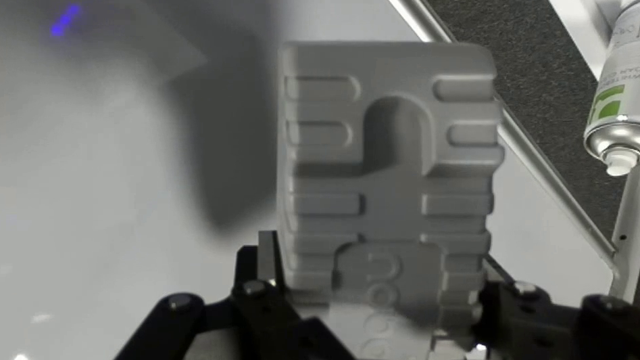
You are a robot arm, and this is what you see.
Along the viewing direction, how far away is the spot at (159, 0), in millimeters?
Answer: About 243 millimeters.
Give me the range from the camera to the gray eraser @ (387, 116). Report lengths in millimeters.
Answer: About 124 millimeters.
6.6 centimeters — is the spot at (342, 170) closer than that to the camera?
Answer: No.
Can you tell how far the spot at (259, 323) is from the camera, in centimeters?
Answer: About 10.3 centimeters.
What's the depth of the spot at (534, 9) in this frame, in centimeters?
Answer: About 123.3 centimeters.
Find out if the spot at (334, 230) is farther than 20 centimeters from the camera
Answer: No.
